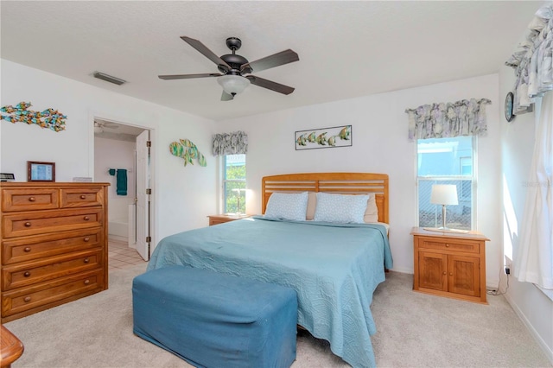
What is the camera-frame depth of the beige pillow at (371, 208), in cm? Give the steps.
Edges: (371, 193), (371, 223)
Actual size across the line of sight ≈ 39.0 cm
Size in the image = 223 - 193 = 30 px
Focal length ≈ 260 px
Distance = focal length · actual size / size in the image = 260 · 39.0 / 30 = 338.0 cm
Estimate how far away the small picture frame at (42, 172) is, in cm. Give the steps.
Edges: (27, 171), (55, 171)
Actual size across the line of sight ≈ 29.9 cm
Size in the image = 55 - 27 = 28 px
Distance = focal length · actual size / size in the image = 260 · 29.9 / 28 = 277.6 cm
